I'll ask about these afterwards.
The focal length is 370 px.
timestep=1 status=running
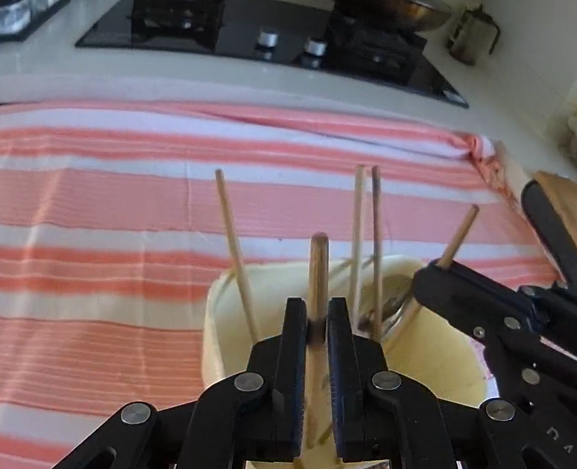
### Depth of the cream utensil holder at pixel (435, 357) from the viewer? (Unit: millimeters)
The distance between the lens and the cream utensil holder at pixel (435, 357) is 234 mm.

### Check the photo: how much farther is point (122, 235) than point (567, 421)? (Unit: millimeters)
The difference in camera distance, point (122, 235) minus point (567, 421), is 270 mm.

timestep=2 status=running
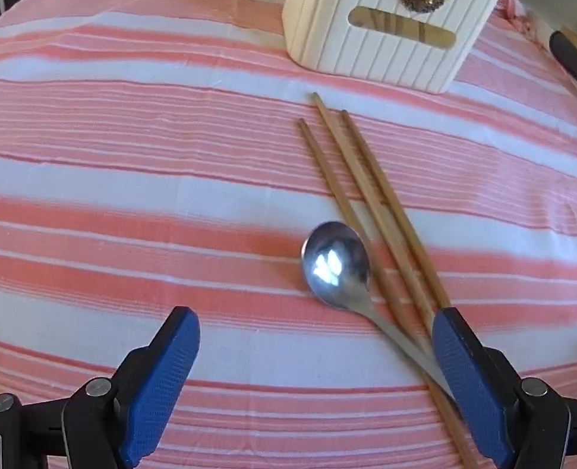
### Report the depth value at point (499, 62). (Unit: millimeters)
The z-distance from the camera to point (499, 62) is 399 mm.

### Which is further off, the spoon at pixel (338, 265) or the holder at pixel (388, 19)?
Comparing how far the spoon at pixel (338, 265) and the holder at pixel (388, 19) are from the camera, the farther is the holder.

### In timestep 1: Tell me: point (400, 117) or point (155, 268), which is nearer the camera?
Weighing point (400, 117) against point (155, 268) for camera distance, the nearer is point (155, 268).

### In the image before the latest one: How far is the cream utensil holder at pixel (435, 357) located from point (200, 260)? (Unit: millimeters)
From the cream utensil holder at pixel (435, 357) to point (200, 260) it is 229 mm.

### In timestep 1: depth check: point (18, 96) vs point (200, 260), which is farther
Measured from the camera, the farther of point (18, 96) and point (200, 260) is point (18, 96).

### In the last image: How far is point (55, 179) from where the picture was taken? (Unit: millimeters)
From where the picture was taken, point (55, 179) is about 174 mm away.

